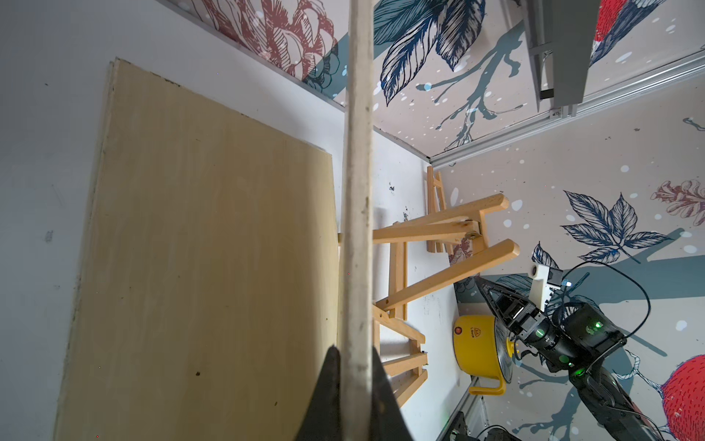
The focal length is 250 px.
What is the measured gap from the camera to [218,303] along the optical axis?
258mm

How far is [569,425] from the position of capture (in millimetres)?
690

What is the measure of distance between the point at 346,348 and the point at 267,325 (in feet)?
0.852

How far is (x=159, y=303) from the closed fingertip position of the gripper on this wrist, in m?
0.213

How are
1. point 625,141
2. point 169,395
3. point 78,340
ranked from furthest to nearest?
1. point 625,141
2. point 169,395
3. point 78,340

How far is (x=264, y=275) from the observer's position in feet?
0.995

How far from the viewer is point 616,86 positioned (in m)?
0.662

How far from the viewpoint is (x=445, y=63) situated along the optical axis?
531 millimetres

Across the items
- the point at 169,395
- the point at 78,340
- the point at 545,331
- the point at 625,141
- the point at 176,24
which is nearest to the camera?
the point at 78,340

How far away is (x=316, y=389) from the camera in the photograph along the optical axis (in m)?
0.073

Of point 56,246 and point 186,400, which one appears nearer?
point 56,246

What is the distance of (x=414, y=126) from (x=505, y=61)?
26.3 centimetres

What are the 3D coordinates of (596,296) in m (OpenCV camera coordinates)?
(0.654, 0.202, 0.658)

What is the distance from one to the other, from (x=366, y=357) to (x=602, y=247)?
0.887 meters

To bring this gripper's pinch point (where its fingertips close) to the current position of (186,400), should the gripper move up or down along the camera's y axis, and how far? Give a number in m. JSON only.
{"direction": "down", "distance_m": 0.106}

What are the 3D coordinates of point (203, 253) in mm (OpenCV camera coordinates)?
(-152, 37, 255)

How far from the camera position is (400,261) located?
0.502 metres

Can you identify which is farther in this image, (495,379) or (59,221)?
(495,379)

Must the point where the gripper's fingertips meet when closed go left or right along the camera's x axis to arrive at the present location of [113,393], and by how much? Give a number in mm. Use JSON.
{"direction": "left", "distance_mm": 183}

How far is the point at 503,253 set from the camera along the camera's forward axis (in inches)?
12.22

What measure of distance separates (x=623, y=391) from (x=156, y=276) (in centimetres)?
73.2

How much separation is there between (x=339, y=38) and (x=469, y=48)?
0.271 meters

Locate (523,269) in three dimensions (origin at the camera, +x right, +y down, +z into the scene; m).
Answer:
(0.539, 0.156, 0.774)

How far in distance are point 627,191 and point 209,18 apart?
3.222ft

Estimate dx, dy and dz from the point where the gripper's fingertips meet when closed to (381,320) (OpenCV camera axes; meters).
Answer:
(0.054, 0.122, 0.342)

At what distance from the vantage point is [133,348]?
203 mm

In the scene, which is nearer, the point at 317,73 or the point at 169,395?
the point at 169,395
